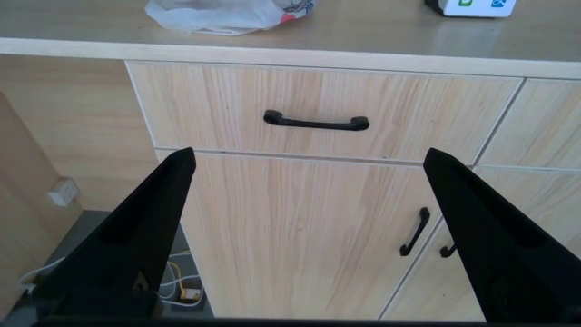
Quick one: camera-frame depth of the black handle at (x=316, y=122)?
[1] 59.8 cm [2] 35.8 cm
2
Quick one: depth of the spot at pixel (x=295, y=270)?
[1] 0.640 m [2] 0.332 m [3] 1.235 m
1
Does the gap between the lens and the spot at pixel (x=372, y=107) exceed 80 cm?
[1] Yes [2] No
2
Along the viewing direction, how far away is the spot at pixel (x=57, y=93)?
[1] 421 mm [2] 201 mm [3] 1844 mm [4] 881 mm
4
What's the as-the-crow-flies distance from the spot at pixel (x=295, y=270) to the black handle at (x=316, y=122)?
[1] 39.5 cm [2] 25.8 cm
1
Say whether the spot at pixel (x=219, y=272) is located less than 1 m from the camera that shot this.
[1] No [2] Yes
2
